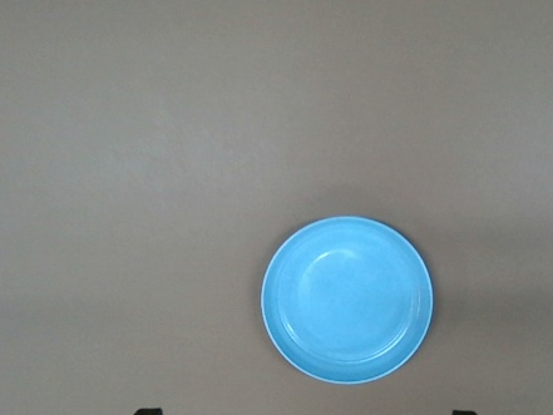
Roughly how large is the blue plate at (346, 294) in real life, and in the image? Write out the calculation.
Actual span ≈ 19.9 cm
Edges: (262, 300), (431, 300)
Span in pixels = 431 - 262 = 169 px
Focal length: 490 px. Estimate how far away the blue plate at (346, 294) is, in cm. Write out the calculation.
Depth = focal length · actual span / span in pixels = 490 · 19.9 / 169 = 57.7 cm
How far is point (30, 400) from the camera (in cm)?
61.7
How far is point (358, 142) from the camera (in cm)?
56.8
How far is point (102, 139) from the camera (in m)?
0.571
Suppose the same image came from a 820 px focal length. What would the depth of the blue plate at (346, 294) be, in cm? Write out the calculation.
Depth = focal length · actual span / span in pixels = 820 · 19.9 / 169 = 96.6 cm
